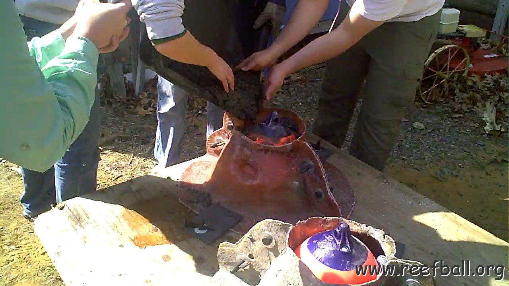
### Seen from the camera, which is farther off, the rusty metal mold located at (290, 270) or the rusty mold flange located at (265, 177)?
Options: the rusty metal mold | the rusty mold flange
the rusty mold flange

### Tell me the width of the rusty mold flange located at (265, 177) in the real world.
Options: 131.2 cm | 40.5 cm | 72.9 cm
40.5 cm

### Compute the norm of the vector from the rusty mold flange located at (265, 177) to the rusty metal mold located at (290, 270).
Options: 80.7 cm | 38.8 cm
38.8 cm

